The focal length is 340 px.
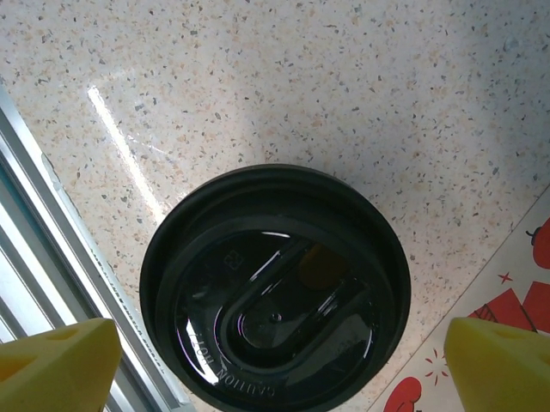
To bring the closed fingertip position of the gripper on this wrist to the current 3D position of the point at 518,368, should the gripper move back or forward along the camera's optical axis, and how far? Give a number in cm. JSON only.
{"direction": "back", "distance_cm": 2.8}

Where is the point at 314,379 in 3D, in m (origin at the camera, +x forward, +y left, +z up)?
(0.105, -0.012, -0.054)

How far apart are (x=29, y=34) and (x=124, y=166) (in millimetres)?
88

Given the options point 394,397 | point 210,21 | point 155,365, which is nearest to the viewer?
point 210,21

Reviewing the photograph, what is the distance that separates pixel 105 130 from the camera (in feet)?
0.667

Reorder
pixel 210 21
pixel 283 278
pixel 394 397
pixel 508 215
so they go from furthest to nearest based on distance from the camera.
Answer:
1. pixel 394 397
2. pixel 508 215
3. pixel 210 21
4. pixel 283 278

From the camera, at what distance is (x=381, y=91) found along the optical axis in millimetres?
198

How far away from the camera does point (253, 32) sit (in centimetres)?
19.0

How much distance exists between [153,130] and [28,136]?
9.1cm

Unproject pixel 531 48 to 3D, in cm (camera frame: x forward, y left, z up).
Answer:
(19.2, -14.7, 9.3)

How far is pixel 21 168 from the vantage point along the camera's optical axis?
0.227 meters

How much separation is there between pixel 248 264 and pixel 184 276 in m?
0.019

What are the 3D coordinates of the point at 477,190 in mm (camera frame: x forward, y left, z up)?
(212, -128, 12)

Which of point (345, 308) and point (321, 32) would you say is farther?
point (321, 32)

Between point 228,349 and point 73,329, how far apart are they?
0.139 ft

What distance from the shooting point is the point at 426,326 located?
0.774 feet

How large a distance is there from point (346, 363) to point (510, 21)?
0.207 metres

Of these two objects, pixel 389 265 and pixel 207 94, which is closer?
pixel 389 265

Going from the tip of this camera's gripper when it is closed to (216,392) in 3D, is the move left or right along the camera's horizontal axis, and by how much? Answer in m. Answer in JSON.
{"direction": "left", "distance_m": 0.021}

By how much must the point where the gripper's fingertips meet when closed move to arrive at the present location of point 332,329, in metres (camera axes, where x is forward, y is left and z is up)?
(0.008, -0.015, -0.001)

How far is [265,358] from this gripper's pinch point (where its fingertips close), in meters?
0.016

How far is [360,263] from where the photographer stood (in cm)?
9.0

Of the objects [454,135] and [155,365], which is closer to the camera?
[454,135]

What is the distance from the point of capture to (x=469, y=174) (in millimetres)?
210

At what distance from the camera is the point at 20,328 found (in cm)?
23.7

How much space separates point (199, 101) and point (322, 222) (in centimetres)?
14.1

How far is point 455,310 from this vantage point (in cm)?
22.8
